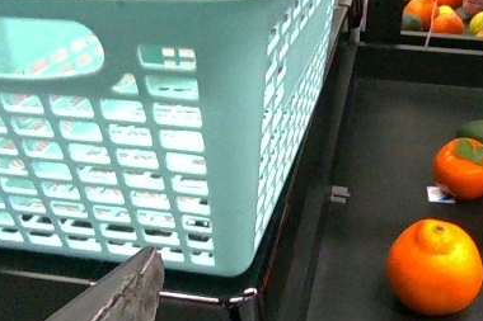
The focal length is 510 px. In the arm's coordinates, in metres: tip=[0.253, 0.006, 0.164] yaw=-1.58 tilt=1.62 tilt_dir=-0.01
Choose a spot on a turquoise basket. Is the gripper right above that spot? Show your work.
Turquoise basket: at (129, 80)
Where the gripper would land: below the picture
Error right in the picture: about -0.094 m
Error up in the picture: about 0.140 m
Picture right, in the arm's axes = (cos(yaw), sin(yaw)) = (cos(-1.58), sin(-1.58)) = (-0.009, -1.000)
Picture up, in the arm's axes = (-sin(yaw), cos(yaw)) = (1.000, -0.009)
Move = error right * picture right + error up * picture up = -0.094 * (-0.009, -1.000) + 0.140 * (1.000, -0.009) = (0.141, 0.093) m
New position = tip + move = (0.253, 0.006) + (0.141, 0.093) = (0.394, 0.099) m
Length of the move = sqrt(0.141^2 + 0.093^2) = 0.169 m
Lined up (within 0.02 m)? 0.169 >= 0.02, so no
